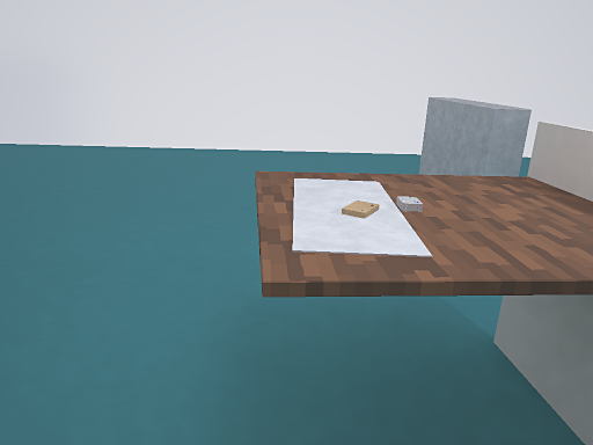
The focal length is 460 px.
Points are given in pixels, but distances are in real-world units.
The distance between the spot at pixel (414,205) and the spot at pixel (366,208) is 5 in.
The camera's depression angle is 18°.
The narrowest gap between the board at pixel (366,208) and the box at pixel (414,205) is 2 in.
